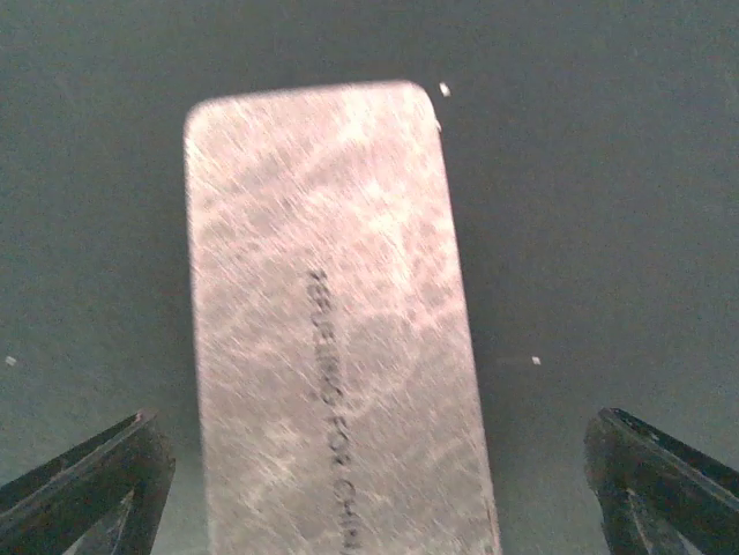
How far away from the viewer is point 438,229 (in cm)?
10.8

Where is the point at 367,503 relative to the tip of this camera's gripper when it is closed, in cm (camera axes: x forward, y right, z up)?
(0.2, -0.2, -1.6)

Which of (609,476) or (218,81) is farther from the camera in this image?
(218,81)

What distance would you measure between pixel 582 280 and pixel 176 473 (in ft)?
0.451

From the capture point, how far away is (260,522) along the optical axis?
9.7cm

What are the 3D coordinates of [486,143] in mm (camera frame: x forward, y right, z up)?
(150, 41, 45)

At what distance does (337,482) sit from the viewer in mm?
98

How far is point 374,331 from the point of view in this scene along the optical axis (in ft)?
0.340

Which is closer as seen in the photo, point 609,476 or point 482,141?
point 609,476

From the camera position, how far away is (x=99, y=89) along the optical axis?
15.0cm

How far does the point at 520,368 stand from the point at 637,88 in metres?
0.106

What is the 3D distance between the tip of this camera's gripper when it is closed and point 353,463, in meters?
0.009

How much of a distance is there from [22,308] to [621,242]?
191 mm

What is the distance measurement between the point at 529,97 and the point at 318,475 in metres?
0.136

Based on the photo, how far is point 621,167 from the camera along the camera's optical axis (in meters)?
0.150

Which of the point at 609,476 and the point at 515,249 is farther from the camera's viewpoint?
the point at 515,249

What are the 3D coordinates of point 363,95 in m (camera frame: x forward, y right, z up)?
(0.113, 0.000, 0.046)

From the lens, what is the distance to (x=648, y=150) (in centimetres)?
15.2

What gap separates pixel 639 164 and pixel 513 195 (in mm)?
45

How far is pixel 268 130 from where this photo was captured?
11.2 cm

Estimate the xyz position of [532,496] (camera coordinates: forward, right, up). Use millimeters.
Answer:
(133, 50, -64)

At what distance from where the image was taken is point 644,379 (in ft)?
0.456

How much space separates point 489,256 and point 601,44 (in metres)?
0.088

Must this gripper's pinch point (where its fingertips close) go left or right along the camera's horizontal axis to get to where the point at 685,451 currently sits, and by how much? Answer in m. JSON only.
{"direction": "right", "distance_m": 0.049}

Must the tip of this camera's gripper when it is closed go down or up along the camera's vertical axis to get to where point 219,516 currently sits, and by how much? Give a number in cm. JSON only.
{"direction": "down", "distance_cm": 1.8}
